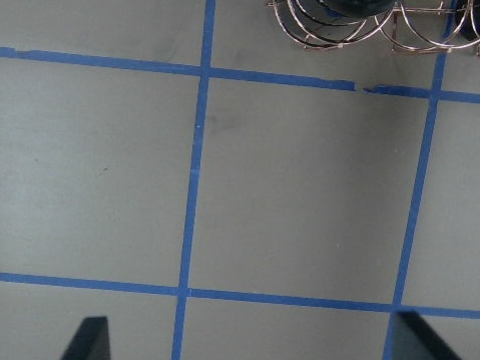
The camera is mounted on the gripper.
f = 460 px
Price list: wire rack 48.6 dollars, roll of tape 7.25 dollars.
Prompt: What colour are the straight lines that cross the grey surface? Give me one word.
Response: Blue

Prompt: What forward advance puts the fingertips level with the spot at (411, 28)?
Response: 293 millimetres

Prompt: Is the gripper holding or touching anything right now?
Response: No, the gripper doesn't appear to be holding or touching anything.

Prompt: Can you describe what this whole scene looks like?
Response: The view looks onto a plain grey surface divided into large rectangles by blue lines. Something made of curved metal wire with dark shapes in it sits along the top right edge, and dark blurry tips show at the bottom corners. Most of the surface is empty.

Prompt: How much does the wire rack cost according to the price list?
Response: 48.6 dollars

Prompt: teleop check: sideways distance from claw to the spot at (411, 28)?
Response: 175 millimetres right

